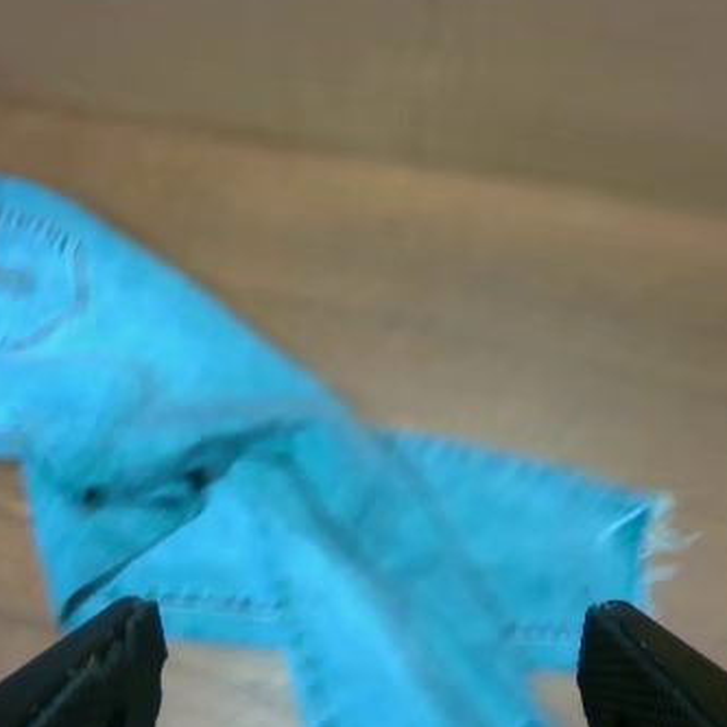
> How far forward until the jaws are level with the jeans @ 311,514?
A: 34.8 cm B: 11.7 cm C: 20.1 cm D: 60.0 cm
A
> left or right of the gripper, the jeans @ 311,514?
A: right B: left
B
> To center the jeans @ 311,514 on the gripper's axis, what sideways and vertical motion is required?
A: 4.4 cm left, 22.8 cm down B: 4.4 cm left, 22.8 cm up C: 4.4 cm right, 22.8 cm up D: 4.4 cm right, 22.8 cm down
A
